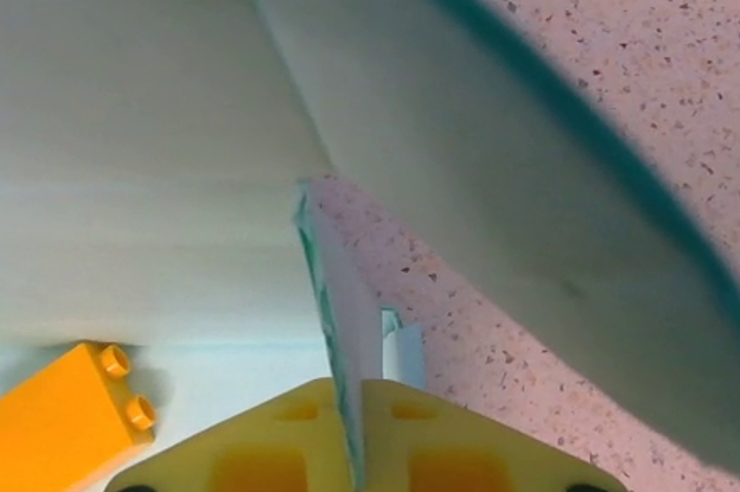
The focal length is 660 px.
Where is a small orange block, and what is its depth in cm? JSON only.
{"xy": [71, 423], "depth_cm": 16.9}
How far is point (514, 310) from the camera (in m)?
0.198
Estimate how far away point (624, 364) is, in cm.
19.1
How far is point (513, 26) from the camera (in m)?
0.229
